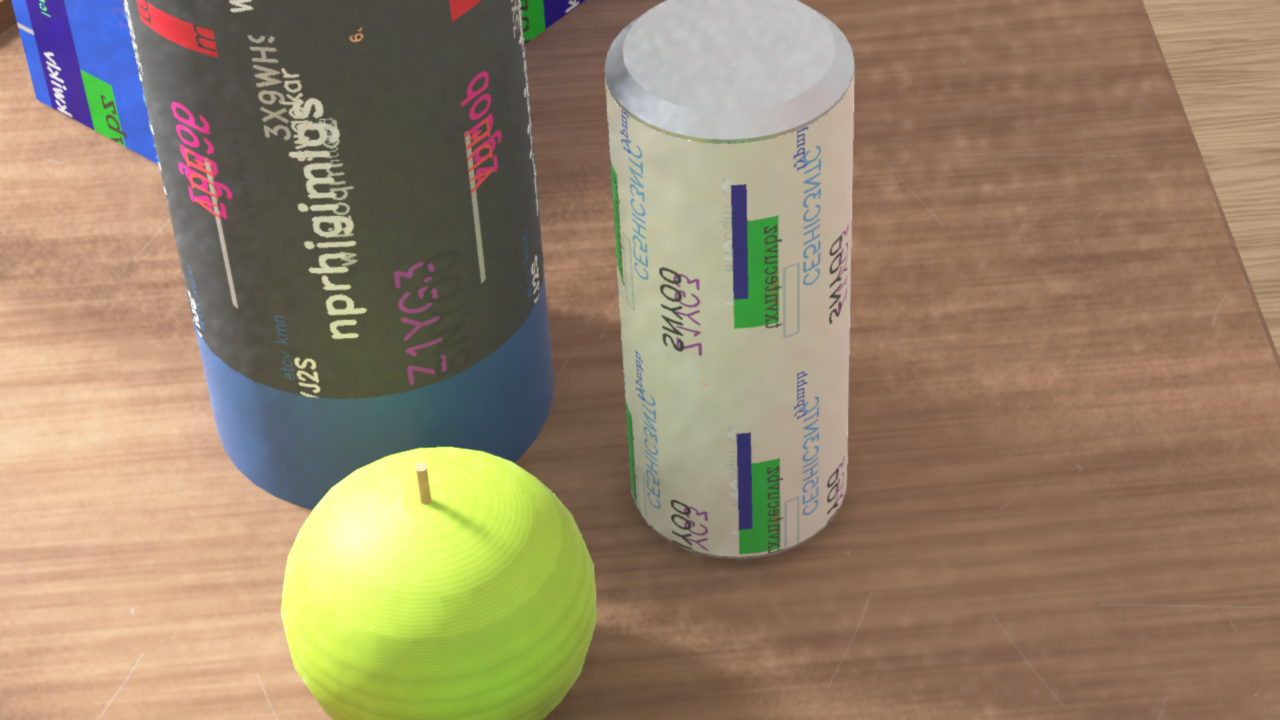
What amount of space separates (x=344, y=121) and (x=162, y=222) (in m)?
0.18

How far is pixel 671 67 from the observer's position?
1.743ft

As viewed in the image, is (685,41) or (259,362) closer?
(685,41)

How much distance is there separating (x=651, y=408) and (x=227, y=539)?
11.6cm

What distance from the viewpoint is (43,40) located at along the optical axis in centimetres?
73.5

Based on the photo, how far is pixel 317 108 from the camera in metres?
0.54

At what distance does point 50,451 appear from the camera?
647 mm

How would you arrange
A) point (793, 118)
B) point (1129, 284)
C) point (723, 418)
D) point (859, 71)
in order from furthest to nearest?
1. point (859, 71)
2. point (1129, 284)
3. point (723, 418)
4. point (793, 118)

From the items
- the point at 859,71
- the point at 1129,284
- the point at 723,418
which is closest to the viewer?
the point at 723,418

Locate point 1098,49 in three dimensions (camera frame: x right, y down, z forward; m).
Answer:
(0.137, -0.093, 0.755)

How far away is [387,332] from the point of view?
1.922ft

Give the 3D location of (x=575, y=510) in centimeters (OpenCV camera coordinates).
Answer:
(-1.6, 3.7, 62.4)

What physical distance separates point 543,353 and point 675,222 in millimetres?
107

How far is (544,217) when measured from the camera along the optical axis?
2.324 ft

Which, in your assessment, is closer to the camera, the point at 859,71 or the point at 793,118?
the point at 793,118

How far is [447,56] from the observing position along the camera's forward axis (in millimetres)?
546

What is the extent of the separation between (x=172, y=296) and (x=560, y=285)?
106 millimetres

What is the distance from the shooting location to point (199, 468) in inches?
25.21

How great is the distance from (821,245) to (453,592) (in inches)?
4.29

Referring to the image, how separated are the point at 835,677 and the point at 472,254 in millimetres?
128

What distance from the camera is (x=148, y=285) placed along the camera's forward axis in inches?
27.32

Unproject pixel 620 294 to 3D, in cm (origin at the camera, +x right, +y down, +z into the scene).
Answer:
(-0.4, -1.5, 57.5)

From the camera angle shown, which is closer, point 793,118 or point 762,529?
point 793,118
